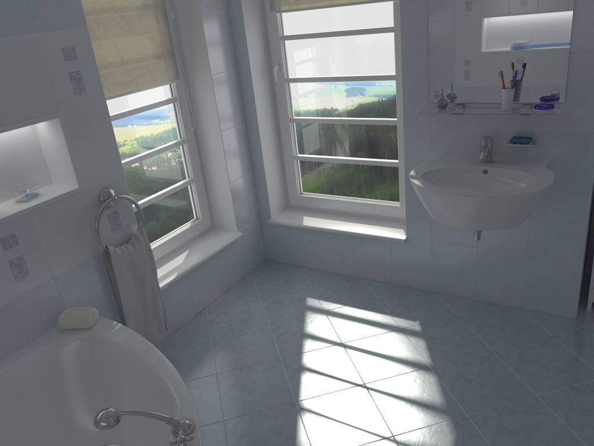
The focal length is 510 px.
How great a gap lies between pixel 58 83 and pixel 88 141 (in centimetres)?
28

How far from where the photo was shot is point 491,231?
108 inches

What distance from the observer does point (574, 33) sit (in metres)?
2.20

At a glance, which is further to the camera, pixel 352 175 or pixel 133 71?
pixel 352 175

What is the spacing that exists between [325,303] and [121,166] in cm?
140

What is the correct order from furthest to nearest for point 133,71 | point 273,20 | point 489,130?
point 273,20, point 133,71, point 489,130

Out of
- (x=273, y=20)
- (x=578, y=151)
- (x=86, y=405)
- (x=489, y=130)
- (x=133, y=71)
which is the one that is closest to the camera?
(x=86, y=405)

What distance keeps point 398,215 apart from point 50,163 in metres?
1.97

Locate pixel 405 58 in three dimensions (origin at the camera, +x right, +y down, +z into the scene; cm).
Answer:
(55, -83, 262)

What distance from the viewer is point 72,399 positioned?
7.23 ft

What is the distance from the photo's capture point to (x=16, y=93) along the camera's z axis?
2.05 metres

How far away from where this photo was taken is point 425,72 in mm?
2591

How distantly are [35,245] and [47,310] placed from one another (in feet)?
1.00

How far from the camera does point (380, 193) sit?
324cm

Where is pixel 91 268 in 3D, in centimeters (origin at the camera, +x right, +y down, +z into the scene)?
(-98, 22, 245)

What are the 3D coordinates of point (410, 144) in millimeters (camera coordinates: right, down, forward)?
(616, -425, 2782)

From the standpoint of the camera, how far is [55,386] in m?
2.18

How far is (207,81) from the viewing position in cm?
302

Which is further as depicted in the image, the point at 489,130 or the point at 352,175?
the point at 352,175

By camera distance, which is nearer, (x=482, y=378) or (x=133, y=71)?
(x=482, y=378)

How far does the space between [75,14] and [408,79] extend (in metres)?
1.60

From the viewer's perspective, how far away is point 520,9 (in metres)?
2.26

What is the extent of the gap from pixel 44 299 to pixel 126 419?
64 centimetres
